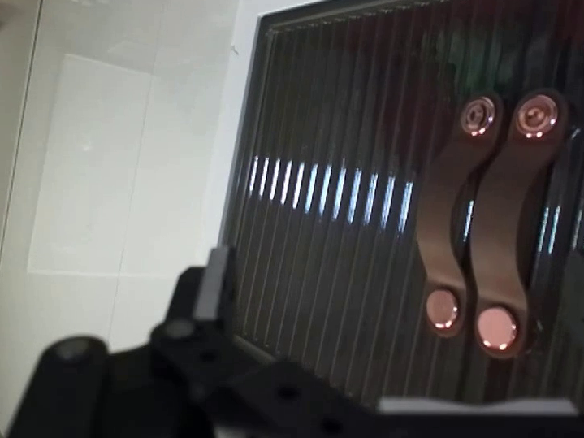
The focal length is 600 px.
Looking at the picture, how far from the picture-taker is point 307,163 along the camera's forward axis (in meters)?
0.33

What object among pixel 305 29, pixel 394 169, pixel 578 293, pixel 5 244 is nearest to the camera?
pixel 578 293

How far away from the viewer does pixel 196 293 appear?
0.13 meters

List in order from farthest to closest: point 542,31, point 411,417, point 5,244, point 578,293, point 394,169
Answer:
1. point 5,244
2. point 394,169
3. point 542,31
4. point 578,293
5. point 411,417

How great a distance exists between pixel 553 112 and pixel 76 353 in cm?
17.5

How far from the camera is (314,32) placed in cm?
33.5

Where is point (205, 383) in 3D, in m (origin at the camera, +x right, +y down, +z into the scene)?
(-0.015, 0.028, 0.101)

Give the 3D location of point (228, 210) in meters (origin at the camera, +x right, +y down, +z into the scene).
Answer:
(-0.041, -0.005, 0.385)

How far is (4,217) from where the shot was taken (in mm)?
2225

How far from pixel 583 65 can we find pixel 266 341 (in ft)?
0.69

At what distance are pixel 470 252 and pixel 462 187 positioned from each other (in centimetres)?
2.4

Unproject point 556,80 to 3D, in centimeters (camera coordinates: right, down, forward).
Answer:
(9.5, -5.0, 21.4)

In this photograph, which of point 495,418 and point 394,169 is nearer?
point 495,418

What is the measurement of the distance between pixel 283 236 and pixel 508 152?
15.1 cm

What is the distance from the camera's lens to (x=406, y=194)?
0.27 metres

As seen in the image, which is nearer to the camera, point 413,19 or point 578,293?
point 578,293

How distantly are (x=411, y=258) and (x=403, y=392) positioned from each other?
0.06 m

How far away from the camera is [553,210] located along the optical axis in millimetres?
204

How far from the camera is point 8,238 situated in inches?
87.56

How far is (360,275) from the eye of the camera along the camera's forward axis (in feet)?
0.93

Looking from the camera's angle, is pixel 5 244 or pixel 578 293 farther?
pixel 5 244

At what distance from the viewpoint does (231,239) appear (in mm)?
378

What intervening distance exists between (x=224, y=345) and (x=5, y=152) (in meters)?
2.36
